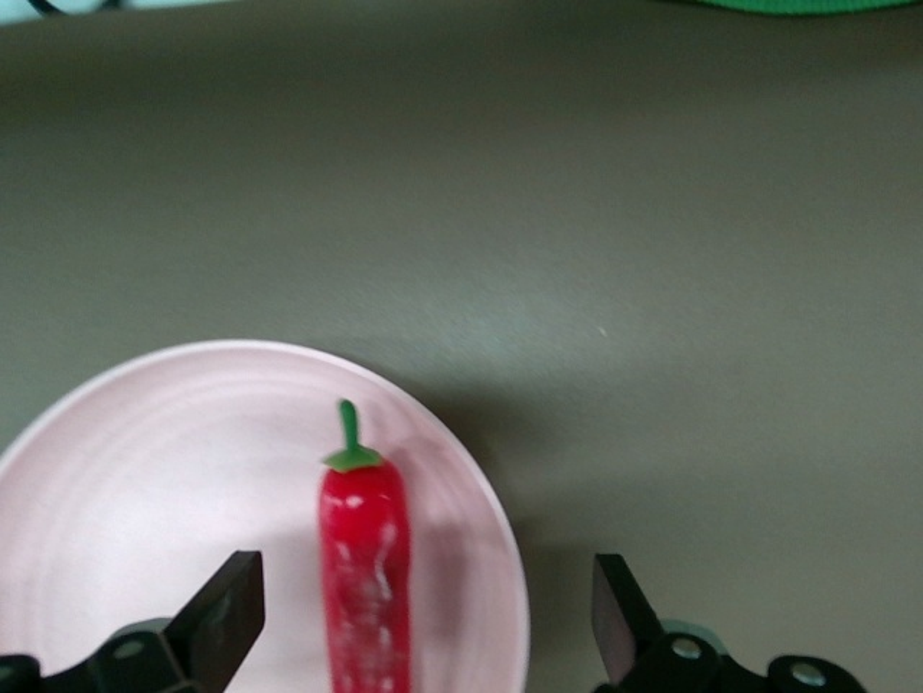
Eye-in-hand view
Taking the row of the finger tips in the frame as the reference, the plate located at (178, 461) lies above it.
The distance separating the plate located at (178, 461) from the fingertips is 0.11 m.
